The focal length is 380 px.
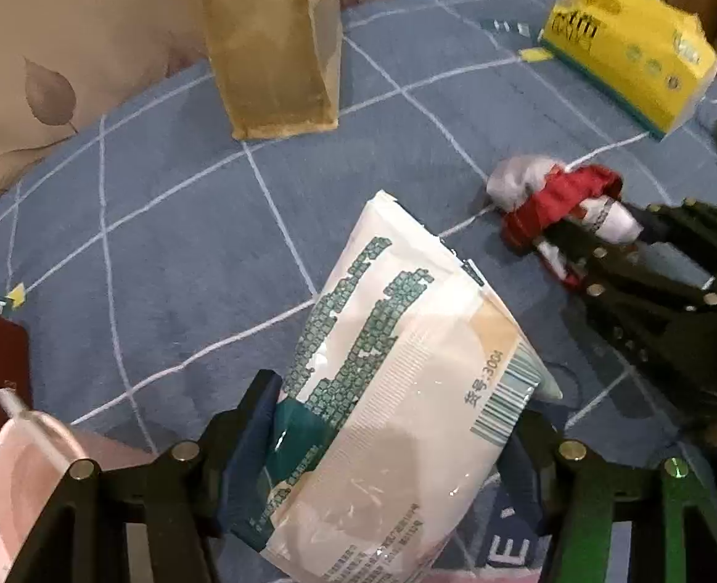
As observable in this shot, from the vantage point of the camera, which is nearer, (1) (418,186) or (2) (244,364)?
(2) (244,364)

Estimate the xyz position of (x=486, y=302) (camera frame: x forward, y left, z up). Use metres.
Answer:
(0.093, -0.033, -0.003)

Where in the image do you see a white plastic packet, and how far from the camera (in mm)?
(402, 389), 90 mm

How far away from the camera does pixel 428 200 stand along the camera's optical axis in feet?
0.720

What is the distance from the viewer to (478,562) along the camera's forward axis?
138 millimetres

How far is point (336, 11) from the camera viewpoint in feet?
0.812

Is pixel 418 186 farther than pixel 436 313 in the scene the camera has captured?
Yes

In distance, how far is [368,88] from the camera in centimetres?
26.4

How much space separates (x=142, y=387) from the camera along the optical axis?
18.6cm

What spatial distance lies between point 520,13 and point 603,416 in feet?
1.322

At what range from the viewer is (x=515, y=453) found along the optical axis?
83mm

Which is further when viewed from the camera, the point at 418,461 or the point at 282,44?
the point at 282,44

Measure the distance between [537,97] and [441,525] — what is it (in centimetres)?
29.9

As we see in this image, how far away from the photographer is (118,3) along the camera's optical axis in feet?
0.697

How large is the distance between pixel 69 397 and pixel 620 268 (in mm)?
319

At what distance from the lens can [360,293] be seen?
3.82 inches

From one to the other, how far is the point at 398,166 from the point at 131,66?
29.4 centimetres

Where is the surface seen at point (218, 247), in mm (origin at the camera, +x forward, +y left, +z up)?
(219, 85, 26)
